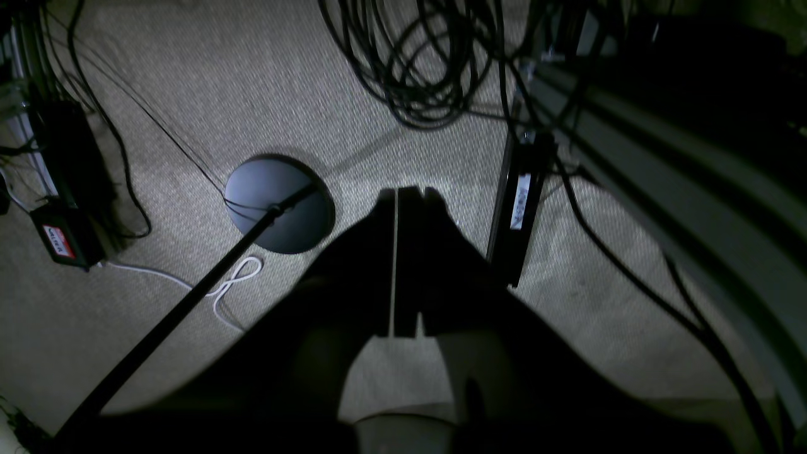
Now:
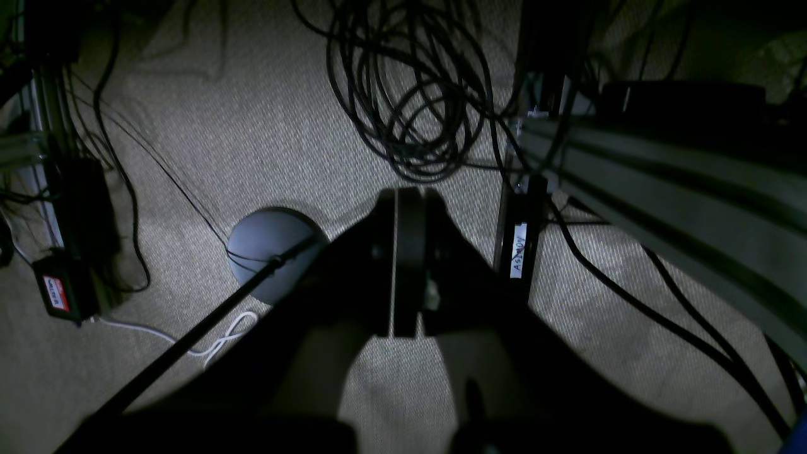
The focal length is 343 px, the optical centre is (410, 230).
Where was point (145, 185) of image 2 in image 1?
[131, 130]
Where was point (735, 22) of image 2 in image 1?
out of view
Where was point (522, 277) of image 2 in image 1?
[523, 228]
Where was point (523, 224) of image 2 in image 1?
[527, 176]
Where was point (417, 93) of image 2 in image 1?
[419, 27]
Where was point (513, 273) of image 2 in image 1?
[513, 224]
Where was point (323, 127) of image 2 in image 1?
[316, 67]
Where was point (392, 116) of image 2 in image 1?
[391, 54]
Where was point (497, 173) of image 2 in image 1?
[503, 121]
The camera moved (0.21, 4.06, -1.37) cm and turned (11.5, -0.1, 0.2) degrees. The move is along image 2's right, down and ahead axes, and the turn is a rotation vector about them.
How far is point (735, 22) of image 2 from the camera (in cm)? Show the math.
Match in image 1: out of view, so can't triangulate
Depth ≈ 60.7 cm
